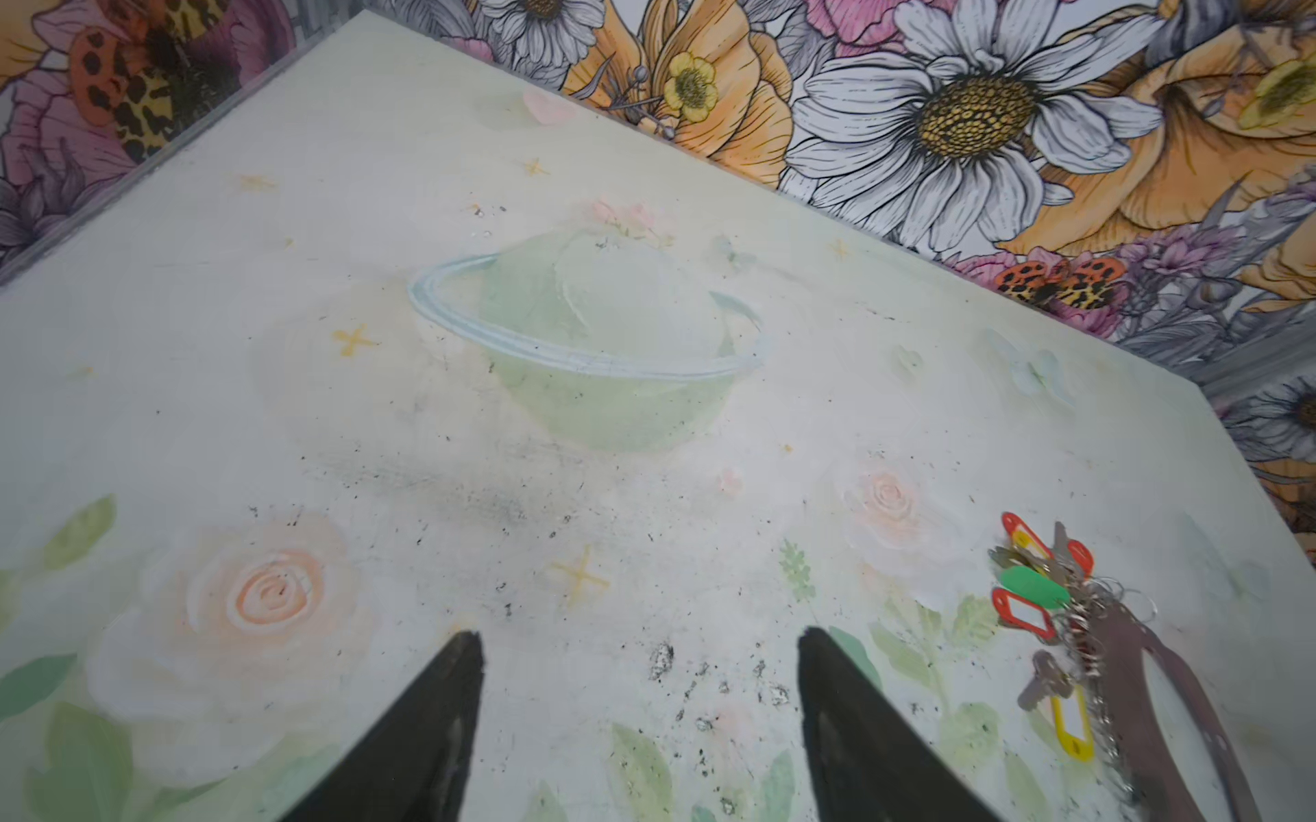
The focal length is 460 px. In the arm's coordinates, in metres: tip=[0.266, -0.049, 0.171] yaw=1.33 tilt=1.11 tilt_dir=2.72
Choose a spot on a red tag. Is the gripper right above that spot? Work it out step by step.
Red tag: pixel (1021, 614)
Where the gripper would land: (523, 709)
Gap right in the picture ≈ 0.351 m
Gap up in the picture ≈ 0.056 m
Picture right, in the arm's axes = (cos(yaw), sin(yaw)) = (cos(1.33), sin(1.33)) = (0.238, 0.971)
Picture up, in the arm's axes = (-sin(yaw), cos(yaw)) = (-0.971, 0.238)
Move = gap right × picture right + gap up × picture up = 0.351 × (0.238, 0.971) + 0.056 × (-0.971, 0.238) = (0.029, 0.354) m
New position = tip + move = (0.266, -0.049) + (0.029, 0.354) = (0.295, 0.305) m
Distance to move = √(0.029² + 0.354²) = 0.355 m
Lined up (within 0.02 m)? 0.355 ≥ 0.02, so no
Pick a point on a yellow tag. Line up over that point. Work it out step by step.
Yellow tag: pixel (1066, 709)
Where the gripper would land: (523, 709)
Gap right in the picture ≈ 0.358 m
Gap up in the picture ≈ 0.001 m
Picture right, in the arm's axes = (cos(yaw), sin(yaw)) = (cos(1.33), sin(1.33)) = (0.238, 0.971)
Picture up, in the arm's axes = (-sin(yaw), cos(yaw)) = (-0.971, 0.238)
Move = gap right × picture right + gap up × picture up = 0.358 × (0.238, 0.971) + 0.001 × (-0.971, 0.238) = (0.084, 0.348) m
New position = tip + move = (0.266, -0.049) + (0.084, 0.348) = (0.350, 0.299) m
Distance to move = √(0.084² + 0.348²) = 0.358 m
Lined up to begin with (within 0.02 m)? 0.358 ≥ 0.02, so no
